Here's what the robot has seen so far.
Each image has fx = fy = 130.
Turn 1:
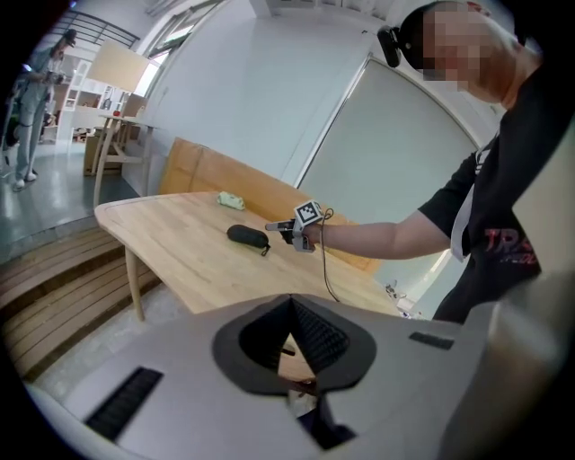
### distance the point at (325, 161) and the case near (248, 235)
The distance from the point at (325, 161) to the case near (248, 235) is 0.857m.

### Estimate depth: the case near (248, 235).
Along the camera's viewing axis, the case near (248, 235) is 0.497m out.

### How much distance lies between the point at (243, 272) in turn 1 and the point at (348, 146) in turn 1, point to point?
The distance separating the point at (243, 272) in turn 1 and the point at (348, 146) in turn 1 is roughly 1.117m.

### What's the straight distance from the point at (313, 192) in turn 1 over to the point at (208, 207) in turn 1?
Between the point at (313, 192) in turn 1 and the point at (208, 207) in turn 1, the distance is 0.756m.

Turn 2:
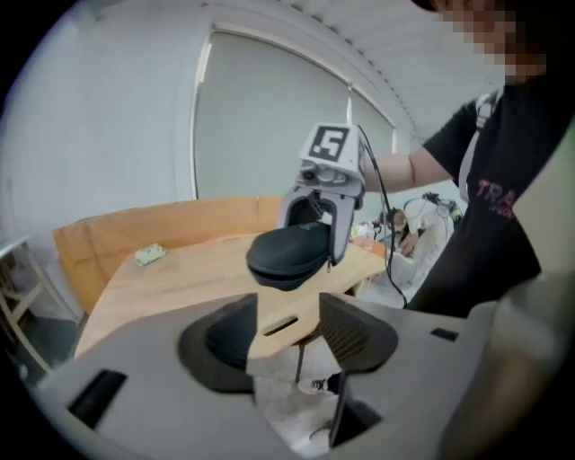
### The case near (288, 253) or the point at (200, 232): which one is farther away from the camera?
Between the case near (288, 253) and the point at (200, 232), the more distant from the lens is the point at (200, 232).

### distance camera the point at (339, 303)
Looking through the camera, the point at (339, 303) is about 0.077m away.

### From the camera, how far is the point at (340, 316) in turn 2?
The distance between the lens and the point at (340, 316) in turn 2 is 0.069m.

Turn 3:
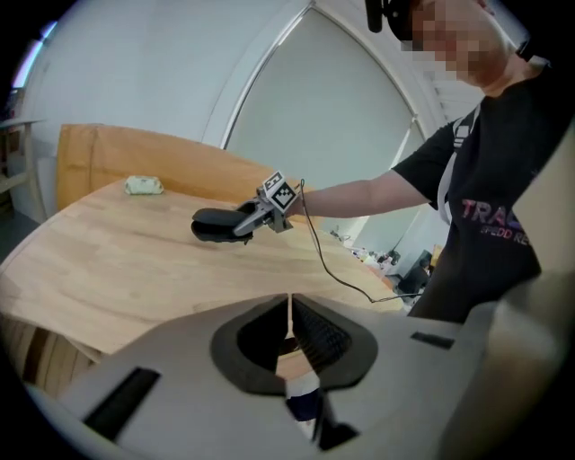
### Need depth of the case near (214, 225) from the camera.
The case near (214, 225) has a depth from the camera of 0.316m.

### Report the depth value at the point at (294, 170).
The image puts the point at (294, 170) at a depth of 1.015m.

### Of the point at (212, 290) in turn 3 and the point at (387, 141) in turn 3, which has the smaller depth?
Of the point at (212, 290) in turn 3 and the point at (387, 141) in turn 3, the one in front from the camera's view is the point at (212, 290) in turn 3.

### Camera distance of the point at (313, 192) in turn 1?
The point at (313, 192) in turn 1 has a depth from the camera of 1.047m.

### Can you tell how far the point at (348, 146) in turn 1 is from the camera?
Along the camera's viewing axis, the point at (348, 146) in turn 1 is 0.909m out.

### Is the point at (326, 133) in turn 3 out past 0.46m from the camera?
Yes

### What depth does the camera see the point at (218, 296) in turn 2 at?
The distance from the camera to the point at (218, 296) in turn 2 comes out to 0.420m.

